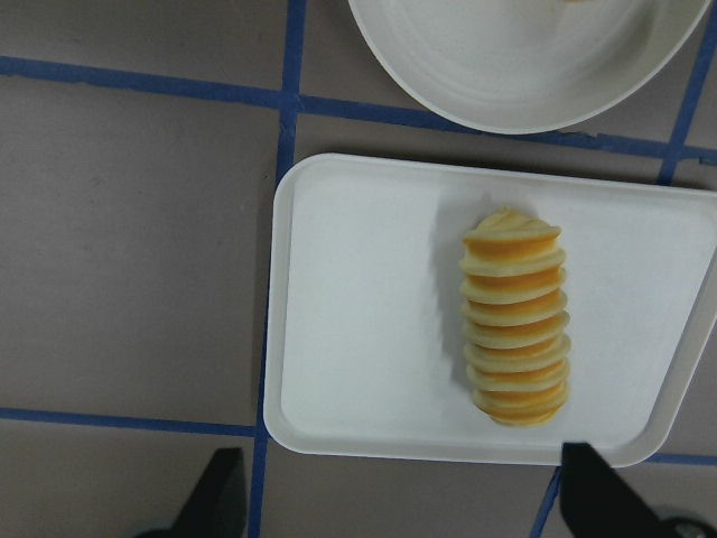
Under 30 inches from the camera, the surface at 99,365?
A. Yes
B. No
=> A. Yes
Kindly provide the distance between the surface at 16,270 and the surface at 537,131.
A. 7.5 inches
B. 13.0 inches
C. 4.4 inches
=> B. 13.0 inches
Find which of the surface at 270,262 and the surface at 585,99 lies farther from the camera.
A. the surface at 270,262
B. the surface at 585,99
=> A. the surface at 270,262
please estimate depth for the surface at 16,270
A. 13.1 inches
B. 9.1 inches
=> A. 13.1 inches
Please tell me the depth of the surface at 374,99 as seen from the camera.
A. 11.9 inches
B. 6.7 inches
=> A. 11.9 inches
closest to cam between the surface at 171,380 and the surface at 537,131?
A. the surface at 537,131
B. the surface at 171,380
=> A. the surface at 537,131
What's the spatial distance between the surface at 99,365 and the surface at 171,380?
A. 4.2 inches
B. 2.0 inches
C. 0.9 inches
=> B. 2.0 inches
